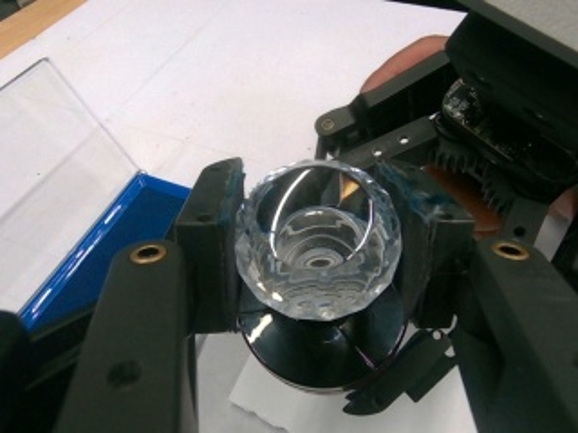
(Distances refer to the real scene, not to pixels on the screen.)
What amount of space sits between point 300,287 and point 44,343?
4.8 cm

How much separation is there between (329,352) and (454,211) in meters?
0.049

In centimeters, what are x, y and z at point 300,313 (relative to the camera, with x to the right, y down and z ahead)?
(0.2, 2.0, 8.3)

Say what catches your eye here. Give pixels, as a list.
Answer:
- clear faceted crystal knob (316, 239)

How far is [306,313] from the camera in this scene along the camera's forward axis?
82mm

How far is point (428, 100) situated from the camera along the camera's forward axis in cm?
15.4

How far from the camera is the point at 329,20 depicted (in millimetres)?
412

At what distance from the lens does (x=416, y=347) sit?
0.380ft

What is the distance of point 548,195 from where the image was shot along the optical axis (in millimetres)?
123

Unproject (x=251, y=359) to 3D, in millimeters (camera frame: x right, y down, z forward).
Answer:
(-19, 74, 202)

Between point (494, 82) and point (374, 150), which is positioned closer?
point (494, 82)

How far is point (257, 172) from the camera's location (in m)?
0.282

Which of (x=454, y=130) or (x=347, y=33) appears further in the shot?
(x=347, y=33)

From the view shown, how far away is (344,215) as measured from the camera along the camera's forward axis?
0.301 ft

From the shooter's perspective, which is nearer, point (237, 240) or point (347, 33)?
point (237, 240)

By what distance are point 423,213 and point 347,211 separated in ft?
0.059

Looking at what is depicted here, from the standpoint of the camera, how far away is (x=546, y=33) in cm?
7.9

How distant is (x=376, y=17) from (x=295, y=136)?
0.681ft
